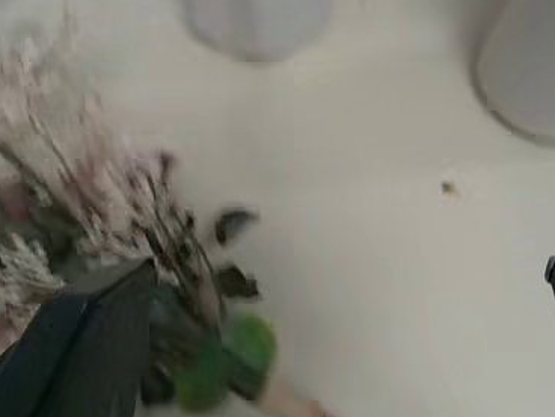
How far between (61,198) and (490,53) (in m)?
0.214

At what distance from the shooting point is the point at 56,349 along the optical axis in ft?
0.224

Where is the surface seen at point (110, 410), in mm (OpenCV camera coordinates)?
(-22, 27, 78)

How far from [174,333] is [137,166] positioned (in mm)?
62

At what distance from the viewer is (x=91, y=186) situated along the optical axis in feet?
0.664

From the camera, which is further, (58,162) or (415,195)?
(415,195)

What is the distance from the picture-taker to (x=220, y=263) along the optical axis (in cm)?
26.1

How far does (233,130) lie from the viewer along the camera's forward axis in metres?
0.294

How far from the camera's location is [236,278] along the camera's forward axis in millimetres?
247

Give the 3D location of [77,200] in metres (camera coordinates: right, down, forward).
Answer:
(-0.066, -0.003, 0.199)

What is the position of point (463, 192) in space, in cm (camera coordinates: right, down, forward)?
(9.0, -0.7, 28.5)

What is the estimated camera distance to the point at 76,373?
6.8 centimetres

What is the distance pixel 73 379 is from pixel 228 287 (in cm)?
17.5

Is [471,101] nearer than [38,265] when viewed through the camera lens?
No

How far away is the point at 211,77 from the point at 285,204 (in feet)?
0.266

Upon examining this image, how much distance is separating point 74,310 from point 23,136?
0.472 feet

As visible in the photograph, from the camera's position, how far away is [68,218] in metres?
0.197

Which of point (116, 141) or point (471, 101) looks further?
point (471, 101)

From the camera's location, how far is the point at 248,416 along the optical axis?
233 mm

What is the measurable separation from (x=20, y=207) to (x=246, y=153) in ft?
0.391

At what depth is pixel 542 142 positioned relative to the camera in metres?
0.298
